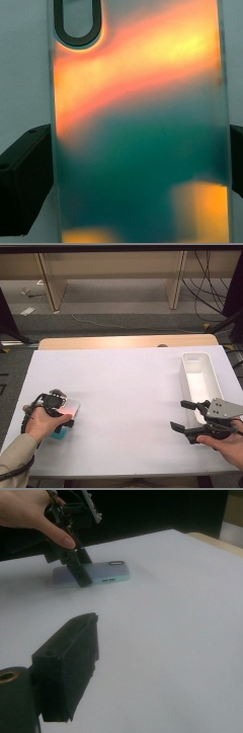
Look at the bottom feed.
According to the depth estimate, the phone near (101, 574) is 43cm from the camera.
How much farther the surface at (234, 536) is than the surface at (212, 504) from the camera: 105cm.
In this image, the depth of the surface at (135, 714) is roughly 21cm.
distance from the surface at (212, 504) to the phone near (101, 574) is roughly 123cm
